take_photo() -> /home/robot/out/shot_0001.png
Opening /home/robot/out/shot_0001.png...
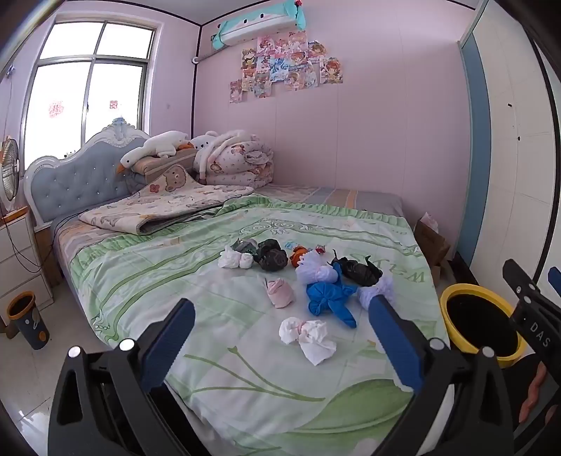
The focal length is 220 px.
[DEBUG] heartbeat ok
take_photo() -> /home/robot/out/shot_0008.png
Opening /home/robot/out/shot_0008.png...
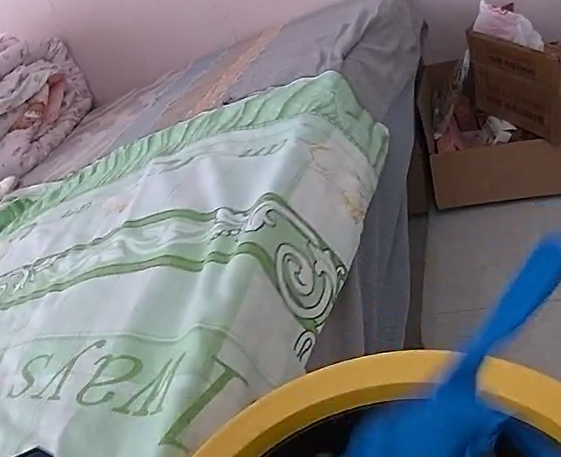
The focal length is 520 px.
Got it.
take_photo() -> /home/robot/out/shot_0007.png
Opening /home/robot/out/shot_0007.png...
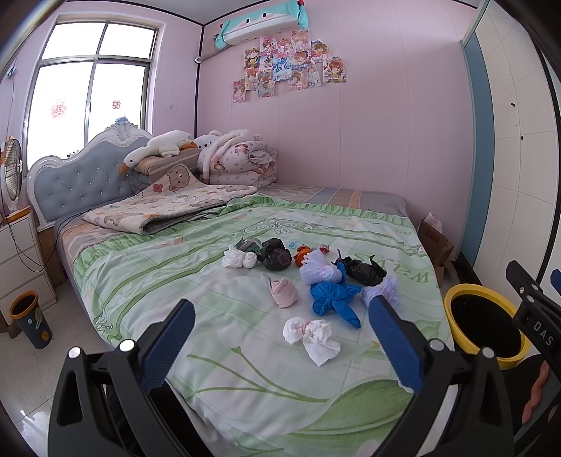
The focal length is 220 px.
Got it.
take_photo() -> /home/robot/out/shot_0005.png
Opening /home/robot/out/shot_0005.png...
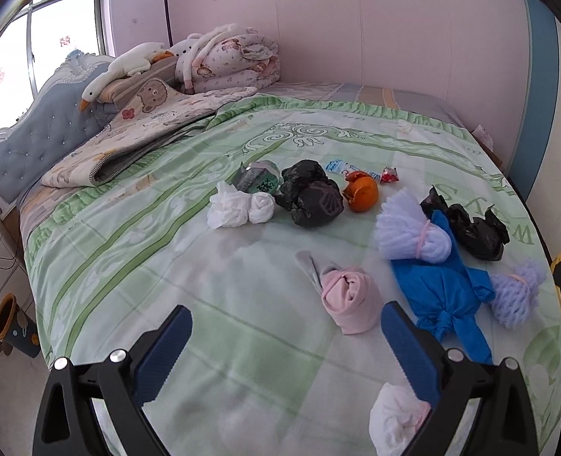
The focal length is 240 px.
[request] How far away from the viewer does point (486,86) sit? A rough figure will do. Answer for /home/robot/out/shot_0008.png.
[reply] Relative to the camera, point (486,86) sits at a depth of 1.25m.
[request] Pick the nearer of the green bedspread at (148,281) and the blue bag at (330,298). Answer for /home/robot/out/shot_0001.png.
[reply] Of the two, the green bedspread at (148,281) and the blue bag at (330,298), the one nearest the camera is the blue bag.
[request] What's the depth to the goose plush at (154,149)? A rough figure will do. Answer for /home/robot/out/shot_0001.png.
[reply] The depth of the goose plush at (154,149) is 1.51m.
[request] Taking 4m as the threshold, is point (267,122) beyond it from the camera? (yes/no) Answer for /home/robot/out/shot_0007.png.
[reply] No
